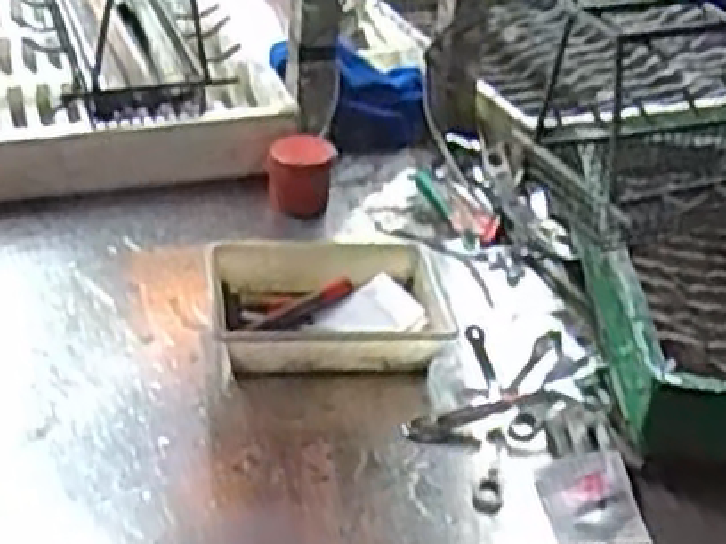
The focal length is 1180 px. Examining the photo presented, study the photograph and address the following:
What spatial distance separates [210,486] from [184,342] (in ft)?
0.688

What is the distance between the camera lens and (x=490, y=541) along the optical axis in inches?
39.75

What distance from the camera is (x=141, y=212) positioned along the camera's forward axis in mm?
1394

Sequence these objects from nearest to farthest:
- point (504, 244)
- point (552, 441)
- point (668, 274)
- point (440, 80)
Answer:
point (552, 441), point (668, 274), point (504, 244), point (440, 80)

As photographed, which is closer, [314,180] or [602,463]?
[602,463]

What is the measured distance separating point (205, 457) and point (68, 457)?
120 mm

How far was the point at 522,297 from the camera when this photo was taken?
1.318 m

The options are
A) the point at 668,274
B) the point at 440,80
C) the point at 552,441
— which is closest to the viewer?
the point at 552,441

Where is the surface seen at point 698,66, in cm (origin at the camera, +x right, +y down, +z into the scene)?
(48.1, -29.7, 171.3)

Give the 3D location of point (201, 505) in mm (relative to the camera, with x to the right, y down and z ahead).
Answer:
(-137, 197, 1014)

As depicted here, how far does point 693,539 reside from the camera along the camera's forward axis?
1.022 m

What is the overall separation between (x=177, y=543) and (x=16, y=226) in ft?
1.686

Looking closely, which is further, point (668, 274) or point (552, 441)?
point (668, 274)

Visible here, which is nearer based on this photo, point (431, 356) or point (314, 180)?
point (431, 356)

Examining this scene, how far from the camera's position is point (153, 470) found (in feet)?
3.410

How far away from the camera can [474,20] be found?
1493 mm

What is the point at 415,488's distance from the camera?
1.045 meters

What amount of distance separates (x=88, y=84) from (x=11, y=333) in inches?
12.19

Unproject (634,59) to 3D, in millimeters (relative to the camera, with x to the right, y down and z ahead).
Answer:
(386, -304, 1693)

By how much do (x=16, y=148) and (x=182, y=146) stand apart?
196 millimetres

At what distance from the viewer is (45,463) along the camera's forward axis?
40.58 inches

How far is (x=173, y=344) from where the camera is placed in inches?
47.08

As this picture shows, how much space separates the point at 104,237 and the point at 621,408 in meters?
0.591
